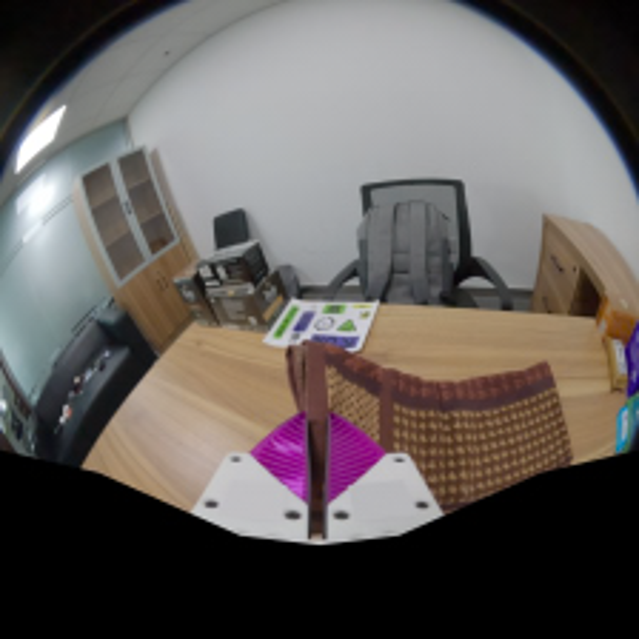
Q1. Looking at this photo, what's the depth of the grey office chair @ (x=457, y=195)?
A1. about 72.9 centimetres

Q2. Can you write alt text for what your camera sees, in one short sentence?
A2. A gripper holds a brown checkered cloth over a wooden desk in an office.

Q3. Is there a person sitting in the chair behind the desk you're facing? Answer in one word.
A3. No

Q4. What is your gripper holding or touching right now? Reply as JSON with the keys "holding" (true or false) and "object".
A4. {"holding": true, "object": "brown checkered cloth"}

Q5. What's the z-distance of the colourful booklet @ (x=320, y=323) from the camera?
A5. about 47.9 centimetres

